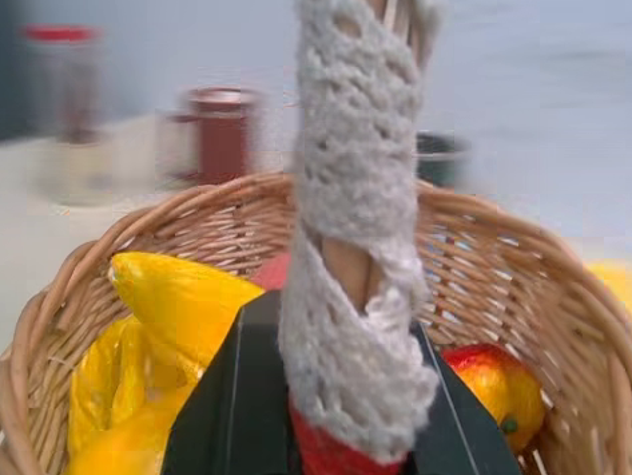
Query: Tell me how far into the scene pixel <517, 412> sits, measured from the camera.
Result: 7.5 inches.
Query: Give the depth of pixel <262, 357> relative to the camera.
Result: 2.7 inches.
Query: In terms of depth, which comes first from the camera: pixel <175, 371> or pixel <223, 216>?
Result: Pixel <175, 371>.
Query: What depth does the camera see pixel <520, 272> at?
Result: 8.9 inches.
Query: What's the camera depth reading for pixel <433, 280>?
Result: 9.4 inches.
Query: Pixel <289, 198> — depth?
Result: 10.4 inches.
